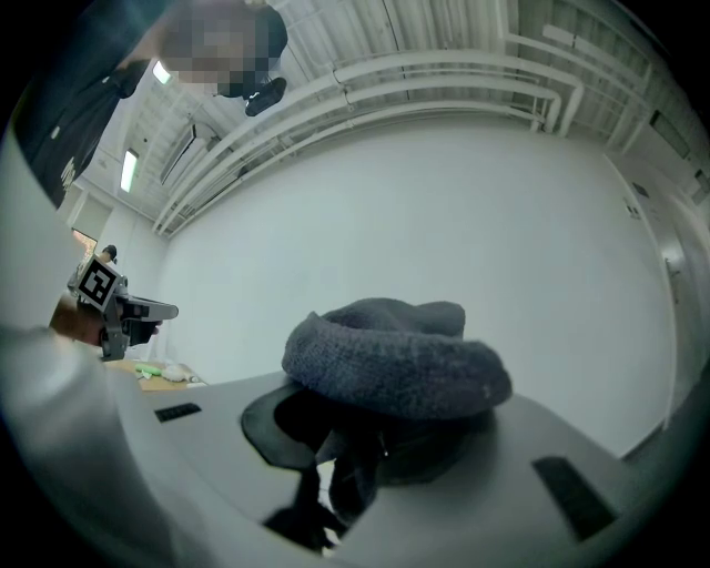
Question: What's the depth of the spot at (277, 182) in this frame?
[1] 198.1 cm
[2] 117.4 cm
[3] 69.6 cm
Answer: [2] 117.4 cm

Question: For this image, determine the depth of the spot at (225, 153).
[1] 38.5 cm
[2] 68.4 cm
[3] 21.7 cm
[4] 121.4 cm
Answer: [4] 121.4 cm

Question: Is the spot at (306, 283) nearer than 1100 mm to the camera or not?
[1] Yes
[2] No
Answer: [1] Yes

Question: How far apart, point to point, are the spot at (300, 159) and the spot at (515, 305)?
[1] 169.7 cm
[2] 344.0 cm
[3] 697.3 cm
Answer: [1] 169.7 cm

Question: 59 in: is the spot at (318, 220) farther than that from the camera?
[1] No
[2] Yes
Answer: [1] No

